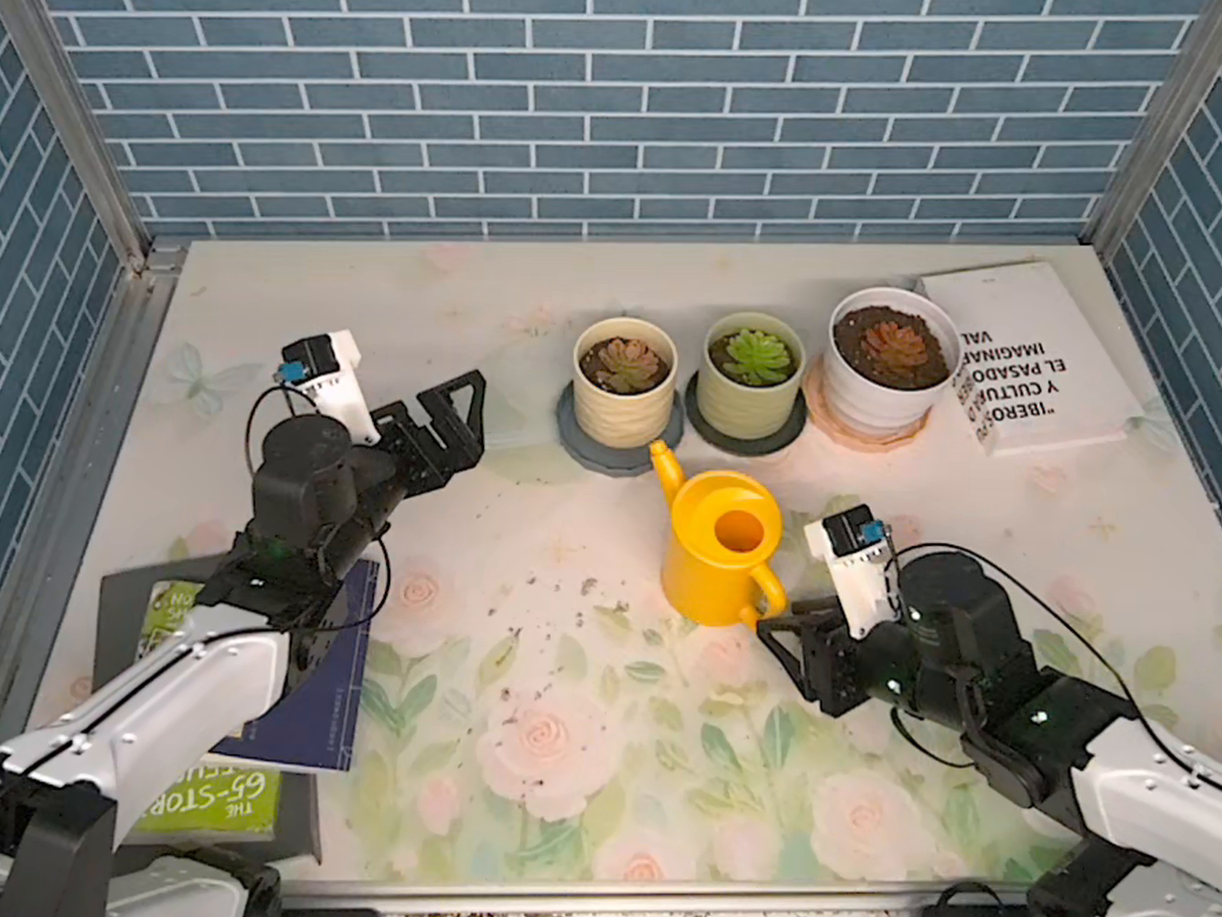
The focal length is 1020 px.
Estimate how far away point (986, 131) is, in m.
1.163
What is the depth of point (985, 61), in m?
1.081
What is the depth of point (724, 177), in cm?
119.9
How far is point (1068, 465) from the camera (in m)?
1.046
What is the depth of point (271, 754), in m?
0.778
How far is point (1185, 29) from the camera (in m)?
1.056
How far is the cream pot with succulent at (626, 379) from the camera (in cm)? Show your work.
Actual span ≈ 13.9 cm
Edge pixels: (626, 310), (626, 448)
Span in pixels = 448 - 310 = 138 px
Distance = focal length * actual span / span in pixels = 1020 * 13.9 / 138 = 102.7 cm
